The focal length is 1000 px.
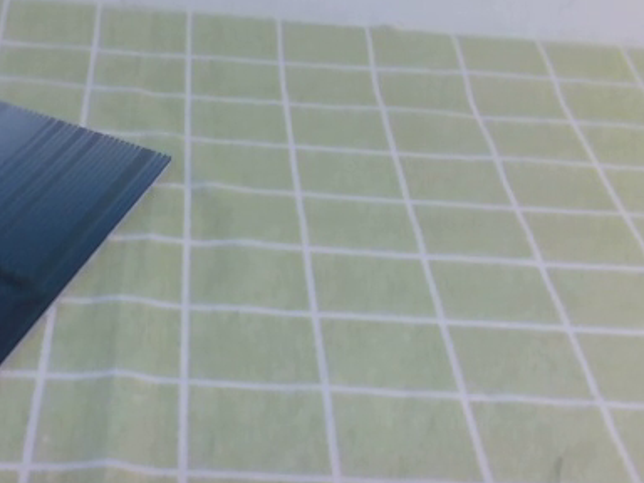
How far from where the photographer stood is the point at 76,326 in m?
0.34

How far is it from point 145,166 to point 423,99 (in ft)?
0.52

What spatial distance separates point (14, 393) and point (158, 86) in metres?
0.22

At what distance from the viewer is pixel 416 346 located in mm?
366

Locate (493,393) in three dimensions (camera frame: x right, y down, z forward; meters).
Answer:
(0.059, 0.053, 0.352)

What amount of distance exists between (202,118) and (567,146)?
17.5 cm

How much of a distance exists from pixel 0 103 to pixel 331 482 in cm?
25.1

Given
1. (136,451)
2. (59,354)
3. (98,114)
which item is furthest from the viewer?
(98,114)

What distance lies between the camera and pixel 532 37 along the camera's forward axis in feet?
1.96

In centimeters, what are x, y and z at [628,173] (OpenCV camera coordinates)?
(14.1, -3.1, 49.0)

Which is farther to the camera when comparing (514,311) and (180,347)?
(514,311)

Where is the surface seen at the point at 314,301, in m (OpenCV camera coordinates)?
(-0.003, 0.022, 0.378)

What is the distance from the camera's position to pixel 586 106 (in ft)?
1.77

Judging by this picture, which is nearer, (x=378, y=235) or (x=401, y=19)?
(x=378, y=235)

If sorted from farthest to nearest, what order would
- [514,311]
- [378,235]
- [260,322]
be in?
[378,235]
[514,311]
[260,322]

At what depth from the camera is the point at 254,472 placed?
0.30 meters

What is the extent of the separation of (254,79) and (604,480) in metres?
0.28

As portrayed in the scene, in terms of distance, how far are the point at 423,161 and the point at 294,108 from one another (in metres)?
0.07

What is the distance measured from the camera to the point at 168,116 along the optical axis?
473 millimetres

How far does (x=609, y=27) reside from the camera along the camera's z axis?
23.53 inches

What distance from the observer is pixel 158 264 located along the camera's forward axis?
1.250 feet

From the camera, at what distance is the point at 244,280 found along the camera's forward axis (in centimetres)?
38.1

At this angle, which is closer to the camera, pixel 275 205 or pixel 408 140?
pixel 275 205
